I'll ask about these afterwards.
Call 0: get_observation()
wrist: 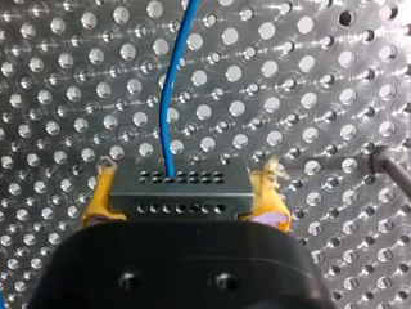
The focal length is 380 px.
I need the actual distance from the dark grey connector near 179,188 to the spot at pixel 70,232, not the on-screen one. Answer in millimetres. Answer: 188 millimetres
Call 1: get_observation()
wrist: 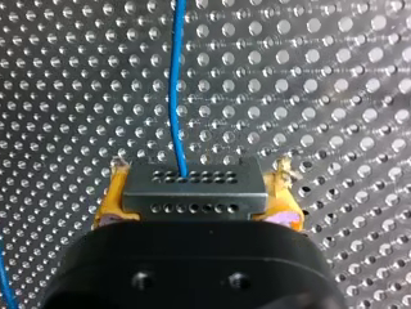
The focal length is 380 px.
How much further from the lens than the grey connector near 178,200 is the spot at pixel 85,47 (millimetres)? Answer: 218 millimetres
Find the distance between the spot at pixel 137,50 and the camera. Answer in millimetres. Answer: 314 millimetres
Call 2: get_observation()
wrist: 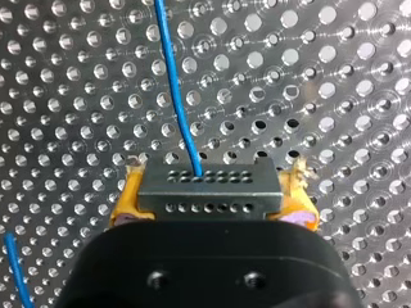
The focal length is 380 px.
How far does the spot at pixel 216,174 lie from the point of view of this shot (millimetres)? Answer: 120 millimetres
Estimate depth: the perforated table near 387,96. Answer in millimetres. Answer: 216 millimetres
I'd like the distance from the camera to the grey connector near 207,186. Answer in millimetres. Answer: 114 millimetres
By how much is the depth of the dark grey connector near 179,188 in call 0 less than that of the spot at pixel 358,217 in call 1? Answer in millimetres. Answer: 180 millimetres
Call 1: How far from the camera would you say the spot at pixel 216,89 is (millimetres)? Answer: 301 millimetres
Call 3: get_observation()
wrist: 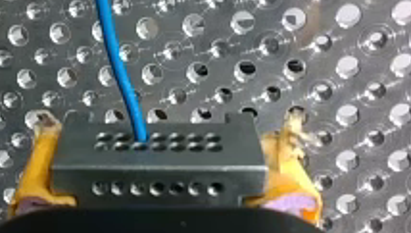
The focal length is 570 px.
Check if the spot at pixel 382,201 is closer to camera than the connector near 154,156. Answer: no
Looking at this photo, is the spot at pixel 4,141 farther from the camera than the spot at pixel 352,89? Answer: yes
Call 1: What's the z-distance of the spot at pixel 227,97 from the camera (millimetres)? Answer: 300 millimetres
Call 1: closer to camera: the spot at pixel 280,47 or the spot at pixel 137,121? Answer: the spot at pixel 280,47
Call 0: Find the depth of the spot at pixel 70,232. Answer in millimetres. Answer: 271 millimetres
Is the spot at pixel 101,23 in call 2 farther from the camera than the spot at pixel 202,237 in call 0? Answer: yes
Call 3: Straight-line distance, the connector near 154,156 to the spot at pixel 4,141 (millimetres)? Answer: 181 millimetres
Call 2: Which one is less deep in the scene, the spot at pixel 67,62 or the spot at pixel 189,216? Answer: the spot at pixel 189,216
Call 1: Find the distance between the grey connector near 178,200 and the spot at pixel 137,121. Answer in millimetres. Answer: 231 millimetres
